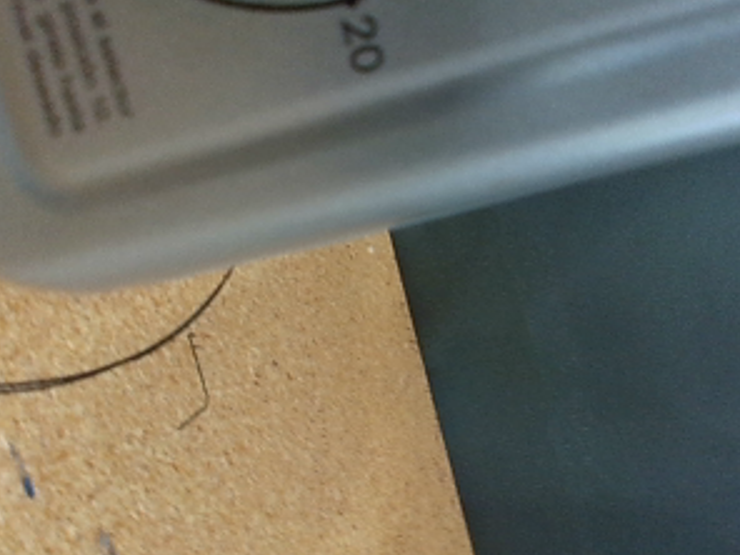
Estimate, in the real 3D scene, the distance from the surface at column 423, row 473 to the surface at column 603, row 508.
11.5 cm
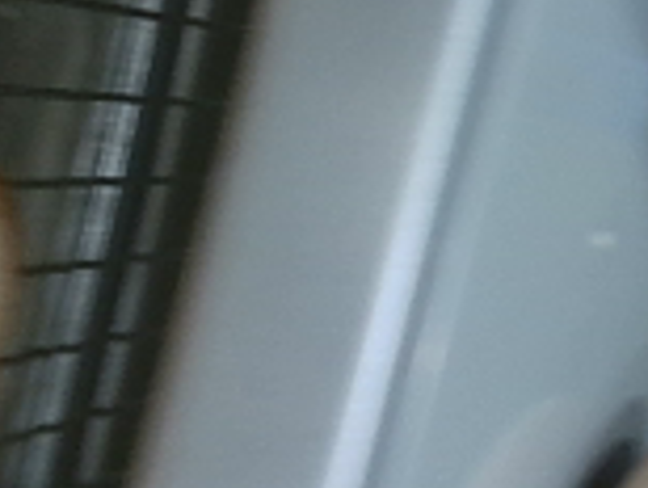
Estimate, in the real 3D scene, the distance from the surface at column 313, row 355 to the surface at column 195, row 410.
1.5 cm
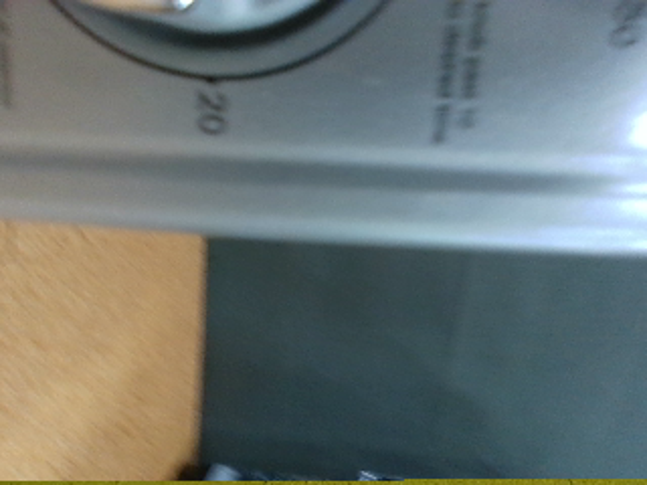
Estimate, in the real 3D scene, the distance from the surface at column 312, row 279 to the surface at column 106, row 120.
39.7 cm
